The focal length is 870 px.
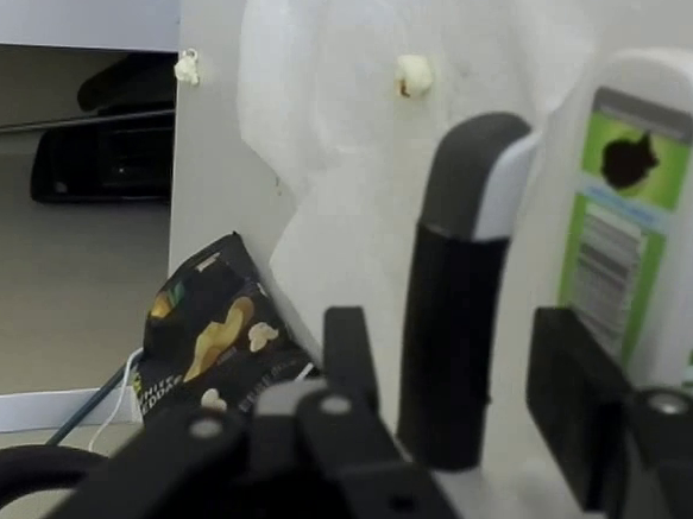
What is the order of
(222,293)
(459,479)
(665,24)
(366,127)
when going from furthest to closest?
(222,293), (366,127), (665,24), (459,479)

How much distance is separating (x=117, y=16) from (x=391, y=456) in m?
1.30

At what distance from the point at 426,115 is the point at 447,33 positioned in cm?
3.0

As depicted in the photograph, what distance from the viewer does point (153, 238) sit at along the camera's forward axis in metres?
1.69

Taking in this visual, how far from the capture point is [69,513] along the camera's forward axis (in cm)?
9.9

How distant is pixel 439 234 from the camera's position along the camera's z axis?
0.16m

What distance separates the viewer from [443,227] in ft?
0.51

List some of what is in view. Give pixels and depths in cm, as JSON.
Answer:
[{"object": "white brush", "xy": [623, 192], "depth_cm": 16.6}]

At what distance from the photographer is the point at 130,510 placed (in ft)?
0.33

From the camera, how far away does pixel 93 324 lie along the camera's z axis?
4.434 ft

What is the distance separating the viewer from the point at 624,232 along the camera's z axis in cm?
16.6

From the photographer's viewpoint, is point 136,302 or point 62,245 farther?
point 62,245

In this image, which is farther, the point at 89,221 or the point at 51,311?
the point at 89,221

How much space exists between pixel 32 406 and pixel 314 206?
0.51 m

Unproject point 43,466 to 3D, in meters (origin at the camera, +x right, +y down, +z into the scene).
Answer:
(-0.199, 0.136, 0.558)

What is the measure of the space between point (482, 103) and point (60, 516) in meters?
0.20

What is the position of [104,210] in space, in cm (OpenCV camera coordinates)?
(-50.5, -10.1, 178.4)

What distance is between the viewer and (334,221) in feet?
1.20
